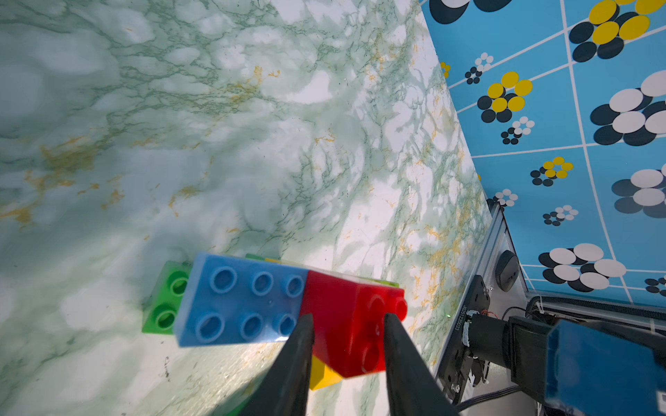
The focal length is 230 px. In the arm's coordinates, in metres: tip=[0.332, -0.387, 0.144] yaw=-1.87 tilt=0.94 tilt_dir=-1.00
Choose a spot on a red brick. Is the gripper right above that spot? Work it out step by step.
Red brick: pixel (346, 324)
Where the gripper would land: (343, 327)
Error right in the image ≈ -0.003 m
Error up in the image ≈ 0.004 m
Image right, in the arm's axes = (cos(yaw), sin(yaw)) = (cos(-1.87), sin(-1.87)) = (-0.295, -0.956)
Image up, in the arm's axes = (-sin(yaw), cos(yaw)) = (0.956, -0.295)
Move = error right · image right + error up · image up = -0.003 · (-0.295, -0.956) + 0.004 · (0.956, -0.295) = (0.005, 0.002) m
Goal = tip + move = (0.332, -0.387) + (0.005, 0.002) = (0.337, -0.385) m
Distance to move = √(0.005² + 0.002²) = 0.005 m
Lined up (within 0.02 m)? 0.005 < 0.02, so yes
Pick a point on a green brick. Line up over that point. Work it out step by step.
Green brick: pixel (165, 299)
Where the gripper would land: (343, 327)
Error right in the image ≈ -0.052 m
Error up in the image ≈ 0.005 m
Image right, in the arm's axes = (cos(yaw), sin(yaw)) = (cos(-1.87), sin(-1.87)) = (-0.295, -0.956)
Image up, in the arm's axes = (-sin(yaw), cos(yaw)) = (0.956, -0.295)
Move = error right · image right + error up · image up = -0.052 · (-0.295, -0.956) + 0.005 · (0.956, -0.295) = (0.020, 0.048) m
Goal = tip + move = (0.332, -0.387) + (0.020, 0.048) = (0.352, -0.339) m
Distance to move = √(0.020² + 0.048²) = 0.052 m
Lined up before moving (within 0.02 m)? 0.052 ≥ 0.02, so no
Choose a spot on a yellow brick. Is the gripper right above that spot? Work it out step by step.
Yellow brick: pixel (321, 375)
Where the gripper would land: (343, 327)
Error right in the image ≈ 0.064 m, after correcting for the viewing angle (in raw pixels, the point is left of the landing spot)
Error up in the image ≈ -0.070 m
Image right, in the arm's axes = (cos(yaw), sin(yaw)) = (cos(-1.87), sin(-1.87)) = (-0.295, -0.956)
Image up, in the arm's axes = (-sin(yaw), cos(yaw)) = (0.956, -0.295)
Move = error right · image right + error up · image up = 0.064 · (-0.295, -0.956) + (-0.070) · (0.956, -0.295) = (-0.086, -0.041) m
Goal = tip + move = (0.332, -0.387) + (-0.086, -0.041) = (0.246, -0.428) m
Distance to move = √((-0.086)² + (-0.041)²) = 0.095 m
Lined up (within 0.02 m)? 0.095 ≥ 0.02, so no
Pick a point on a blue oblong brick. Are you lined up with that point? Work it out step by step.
Blue oblong brick: pixel (241, 302)
Where the gripper would land: (343, 327)
Error right in the image ≈ -0.033 m
Error up in the image ≈ 0.011 m
Image right, in the arm's axes = (cos(yaw), sin(yaw)) = (cos(-1.87), sin(-1.87)) = (-0.295, -0.956)
Image up, in the arm's axes = (-sin(yaw), cos(yaw)) = (0.956, -0.295)
Move = error right · image right + error up · image up = -0.033 · (-0.295, -0.956) + 0.011 · (0.956, -0.295) = (0.020, 0.028) m
Goal = tip + move = (0.332, -0.387) + (0.020, 0.028) = (0.352, -0.359) m
Distance to move = √(0.020² + 0.028²) = 0.034 m
Lined up (within 0.02 m)? 0.034 ≥ 0.02, so no
